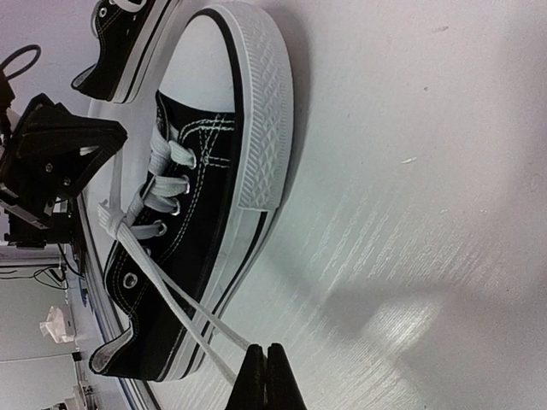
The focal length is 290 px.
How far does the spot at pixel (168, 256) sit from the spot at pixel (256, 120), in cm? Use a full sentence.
A string stretched from the spot at pixel (256, 120) to the spot at pixel (168, 256) would measure 8.6 centimeters.
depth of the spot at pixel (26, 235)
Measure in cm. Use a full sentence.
The distance from the camera to the spot at pixel (26, 235) is 39.7 centimeters.
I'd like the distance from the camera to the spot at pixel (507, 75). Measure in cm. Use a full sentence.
The spot at pixel (507, 75) appears at a camera distance of 6.4 centimeters.
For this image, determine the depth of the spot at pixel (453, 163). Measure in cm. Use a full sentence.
In camera coordinates, the spot at pixel (453, 163) has a depth of 8.0 centimeters.
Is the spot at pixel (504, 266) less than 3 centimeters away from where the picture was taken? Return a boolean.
false
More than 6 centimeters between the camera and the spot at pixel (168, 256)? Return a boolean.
true
